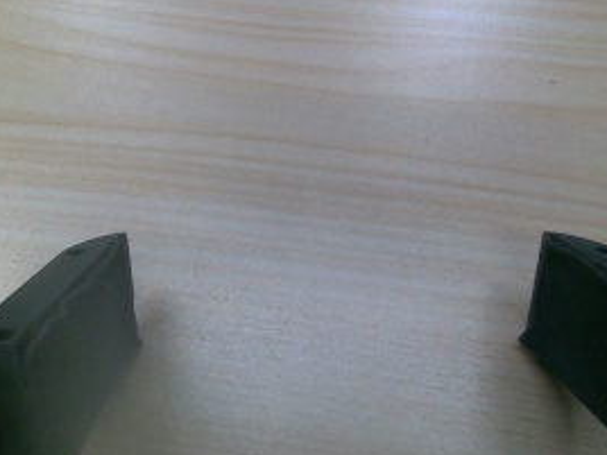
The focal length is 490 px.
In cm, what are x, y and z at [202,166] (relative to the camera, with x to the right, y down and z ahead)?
(-2.6, -1.6, 12.7)

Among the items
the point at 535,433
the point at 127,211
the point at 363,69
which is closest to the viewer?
the point at 535,433

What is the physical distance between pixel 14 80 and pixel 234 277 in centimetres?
8.9

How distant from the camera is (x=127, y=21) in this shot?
150 mm

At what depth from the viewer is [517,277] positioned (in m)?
0.116

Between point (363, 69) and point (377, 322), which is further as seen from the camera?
point (363, 69)

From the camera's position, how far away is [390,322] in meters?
0.110

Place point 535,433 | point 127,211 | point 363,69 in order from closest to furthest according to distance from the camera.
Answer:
1. point 535,433
2. point 127,211
3. point 363,69

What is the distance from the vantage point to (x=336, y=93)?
140mm

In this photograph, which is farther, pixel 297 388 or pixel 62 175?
pixel 62 175

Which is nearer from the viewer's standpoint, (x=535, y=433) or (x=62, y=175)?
(x=535, y=433)

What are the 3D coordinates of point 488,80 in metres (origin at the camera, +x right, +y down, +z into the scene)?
(0.053, -0.043, 0.144)

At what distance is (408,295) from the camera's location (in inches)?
4.46

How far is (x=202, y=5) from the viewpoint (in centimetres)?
15.4

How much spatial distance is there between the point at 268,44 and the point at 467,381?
107mm

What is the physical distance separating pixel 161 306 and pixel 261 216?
3.2 cm

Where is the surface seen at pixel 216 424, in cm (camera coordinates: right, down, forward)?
(-1.8, 4.0, 9.9)

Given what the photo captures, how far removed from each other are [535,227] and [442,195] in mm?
23

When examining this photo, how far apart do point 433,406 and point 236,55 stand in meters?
0.108

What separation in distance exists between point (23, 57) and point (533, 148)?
0.147 metres

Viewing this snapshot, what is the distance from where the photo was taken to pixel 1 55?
0.467ft

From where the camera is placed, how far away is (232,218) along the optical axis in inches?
4.74

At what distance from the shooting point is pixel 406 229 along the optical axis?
0.396 feet
